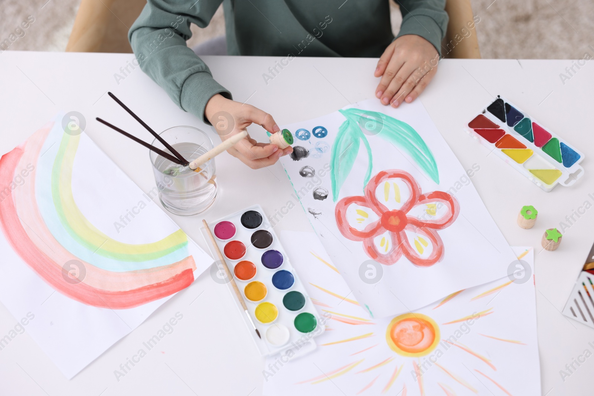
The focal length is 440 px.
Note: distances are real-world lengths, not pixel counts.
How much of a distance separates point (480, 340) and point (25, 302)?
27.4 inches

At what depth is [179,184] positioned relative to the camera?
2.36 feet

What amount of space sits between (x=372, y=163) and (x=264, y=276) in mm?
288

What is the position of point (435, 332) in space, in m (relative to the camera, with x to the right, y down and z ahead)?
(0.21, 0.20, 0.66)

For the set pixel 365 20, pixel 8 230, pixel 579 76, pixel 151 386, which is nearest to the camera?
pixel 151 386

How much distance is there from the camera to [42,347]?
0.66 metres

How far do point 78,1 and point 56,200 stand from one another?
61.2 inches

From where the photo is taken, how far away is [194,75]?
2.77ft

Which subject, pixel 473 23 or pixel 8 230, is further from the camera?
pixel 473 23

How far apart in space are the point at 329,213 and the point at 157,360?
0.35 m

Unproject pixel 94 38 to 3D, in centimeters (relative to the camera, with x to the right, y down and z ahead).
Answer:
(-47, -37, 102)

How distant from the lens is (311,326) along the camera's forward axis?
661 millimetres

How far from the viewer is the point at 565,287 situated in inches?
27.2

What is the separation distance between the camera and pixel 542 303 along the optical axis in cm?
68

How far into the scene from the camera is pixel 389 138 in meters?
0.84

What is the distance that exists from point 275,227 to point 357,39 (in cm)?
62

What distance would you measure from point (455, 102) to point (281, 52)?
455 mm

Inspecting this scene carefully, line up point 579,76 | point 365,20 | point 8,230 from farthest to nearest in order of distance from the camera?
1. point 365,20
2. point 579,76
3. point 8,230

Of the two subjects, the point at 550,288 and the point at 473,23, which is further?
the point at 473,23

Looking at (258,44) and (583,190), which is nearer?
(583,190)

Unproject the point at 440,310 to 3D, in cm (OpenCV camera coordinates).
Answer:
(22, 17, 68)

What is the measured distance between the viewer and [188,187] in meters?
0.73

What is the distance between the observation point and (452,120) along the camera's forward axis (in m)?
0.86
